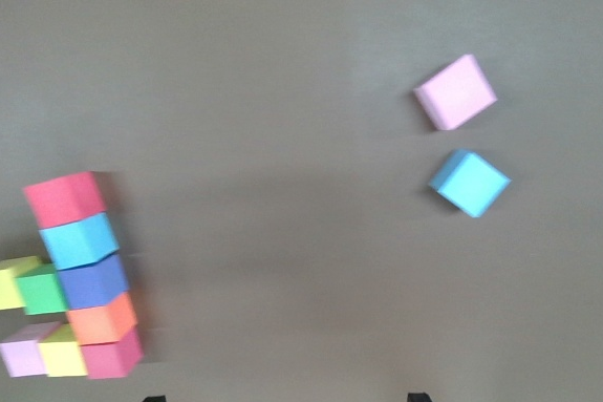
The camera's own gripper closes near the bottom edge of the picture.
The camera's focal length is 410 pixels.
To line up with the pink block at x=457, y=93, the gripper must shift right.
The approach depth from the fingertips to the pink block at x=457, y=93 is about 33 centimeters.
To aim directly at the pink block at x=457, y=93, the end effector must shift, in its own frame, up.
